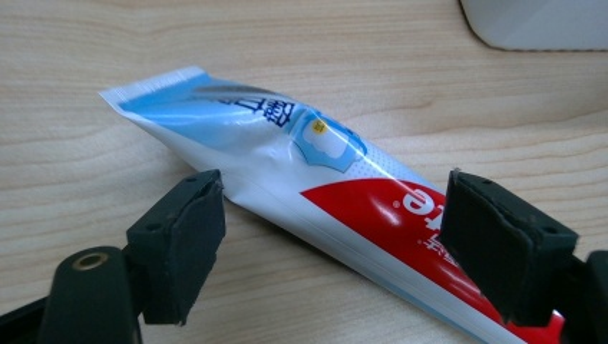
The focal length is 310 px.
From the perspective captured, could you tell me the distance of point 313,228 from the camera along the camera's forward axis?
11.7 centimetres

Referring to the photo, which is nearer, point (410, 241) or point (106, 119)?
point (410, 241)

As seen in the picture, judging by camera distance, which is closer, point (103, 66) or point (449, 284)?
point (449, 284)

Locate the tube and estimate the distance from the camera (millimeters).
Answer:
(323, 178), 114 millimeters

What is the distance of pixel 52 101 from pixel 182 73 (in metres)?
0.056

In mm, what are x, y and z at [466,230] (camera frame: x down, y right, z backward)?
(15, 43, -82)

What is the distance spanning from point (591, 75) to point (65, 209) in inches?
11.58

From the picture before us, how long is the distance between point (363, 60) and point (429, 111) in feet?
0.145

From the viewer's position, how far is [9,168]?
0.120 meters

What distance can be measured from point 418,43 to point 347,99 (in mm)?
60

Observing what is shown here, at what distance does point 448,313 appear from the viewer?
11.5 cm

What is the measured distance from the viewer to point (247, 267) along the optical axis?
0.412 ft

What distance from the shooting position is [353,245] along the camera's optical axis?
0.374ft

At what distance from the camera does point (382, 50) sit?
0.559ft

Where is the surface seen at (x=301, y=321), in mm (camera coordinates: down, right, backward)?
(60, -1, -124)

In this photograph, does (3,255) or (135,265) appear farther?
(3,255)

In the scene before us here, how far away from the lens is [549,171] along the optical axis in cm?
16.8

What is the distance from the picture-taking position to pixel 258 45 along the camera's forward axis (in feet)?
0.515
